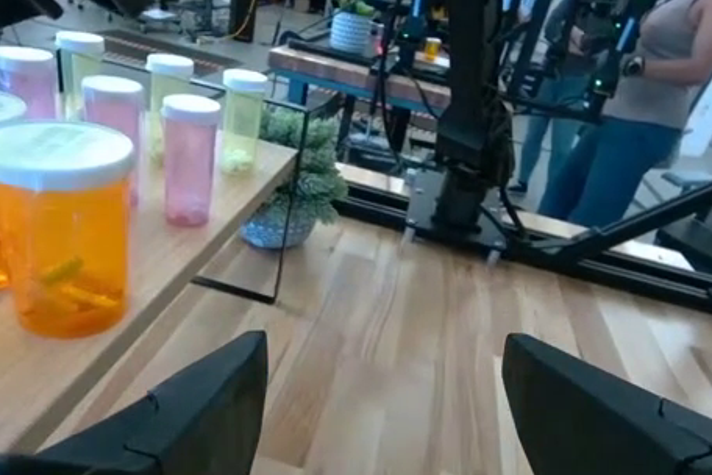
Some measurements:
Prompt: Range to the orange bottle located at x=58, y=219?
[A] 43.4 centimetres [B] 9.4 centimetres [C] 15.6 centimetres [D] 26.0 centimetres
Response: [C] 15.6 centimetres

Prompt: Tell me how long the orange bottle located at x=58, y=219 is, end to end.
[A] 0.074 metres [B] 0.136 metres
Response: [A] 0.074 metres

